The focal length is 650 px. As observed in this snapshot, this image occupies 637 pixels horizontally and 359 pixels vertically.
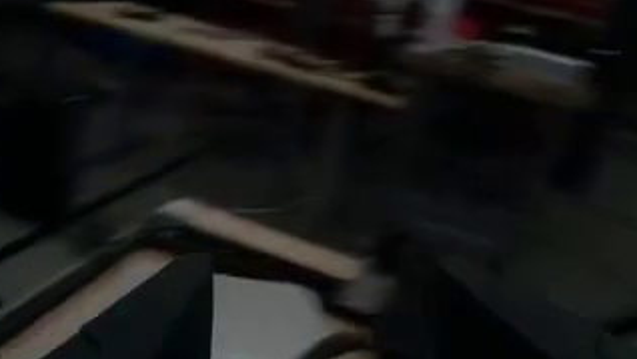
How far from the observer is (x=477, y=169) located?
125.98 inches

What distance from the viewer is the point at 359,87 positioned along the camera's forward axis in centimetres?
289.7

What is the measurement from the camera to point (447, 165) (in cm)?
318.6

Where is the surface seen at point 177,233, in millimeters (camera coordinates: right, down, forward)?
(-202, 77, 911)

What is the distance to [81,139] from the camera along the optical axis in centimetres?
258.5

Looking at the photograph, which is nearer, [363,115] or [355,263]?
[355,263]

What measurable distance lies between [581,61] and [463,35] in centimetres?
54.4

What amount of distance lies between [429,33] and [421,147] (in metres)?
0.602

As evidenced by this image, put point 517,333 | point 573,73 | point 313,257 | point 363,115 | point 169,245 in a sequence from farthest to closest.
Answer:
1. point 363,115
2. point 573,73
3. point 313,257
4. point 169,245
5. point 517,333

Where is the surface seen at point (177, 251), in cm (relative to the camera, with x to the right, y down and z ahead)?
(-19.5, 9.9, 88.1)

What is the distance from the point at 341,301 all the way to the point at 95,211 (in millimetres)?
2136

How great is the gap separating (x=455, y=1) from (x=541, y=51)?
1.301 feet

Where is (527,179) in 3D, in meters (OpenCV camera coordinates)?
(1.005, -0.001, 3.238)

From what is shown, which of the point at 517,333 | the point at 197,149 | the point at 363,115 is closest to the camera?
the point at 517,333

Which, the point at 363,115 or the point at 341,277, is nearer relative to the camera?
the point at 341,277

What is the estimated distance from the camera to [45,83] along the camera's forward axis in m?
2.551

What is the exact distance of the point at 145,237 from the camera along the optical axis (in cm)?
87.4

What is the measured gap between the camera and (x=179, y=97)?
13.182 feet

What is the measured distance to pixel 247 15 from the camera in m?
3.904

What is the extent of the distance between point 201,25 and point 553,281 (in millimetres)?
2199

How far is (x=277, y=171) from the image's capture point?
364.9 cm

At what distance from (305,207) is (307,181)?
23.7 centimetres

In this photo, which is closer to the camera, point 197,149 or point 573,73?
point 573,73
